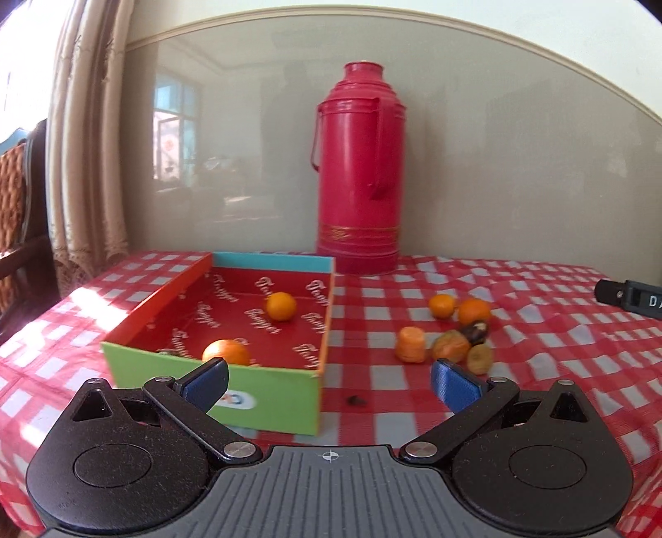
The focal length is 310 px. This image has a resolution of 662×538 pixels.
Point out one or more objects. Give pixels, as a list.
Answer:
- window (173,123)

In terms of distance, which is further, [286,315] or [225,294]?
[225,294]

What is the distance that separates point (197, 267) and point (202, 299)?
0.04 m

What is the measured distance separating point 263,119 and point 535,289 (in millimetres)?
619

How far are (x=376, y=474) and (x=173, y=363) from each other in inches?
6.47

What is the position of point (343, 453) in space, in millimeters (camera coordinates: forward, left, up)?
(60, -3, -36)

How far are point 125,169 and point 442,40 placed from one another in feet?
2.60

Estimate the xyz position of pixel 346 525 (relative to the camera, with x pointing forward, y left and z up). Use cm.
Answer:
(4.0, -0.3, -4.0)

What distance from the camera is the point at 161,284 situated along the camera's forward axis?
0.44m

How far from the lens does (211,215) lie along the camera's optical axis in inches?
24.99

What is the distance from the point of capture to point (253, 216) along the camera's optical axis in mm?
634

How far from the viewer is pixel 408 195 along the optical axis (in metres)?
0.61

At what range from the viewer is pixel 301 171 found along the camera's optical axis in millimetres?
599

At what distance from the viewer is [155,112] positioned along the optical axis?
549mm

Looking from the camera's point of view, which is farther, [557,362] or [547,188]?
[547,188]

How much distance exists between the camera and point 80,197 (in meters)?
0.48

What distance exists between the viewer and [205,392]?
108mm
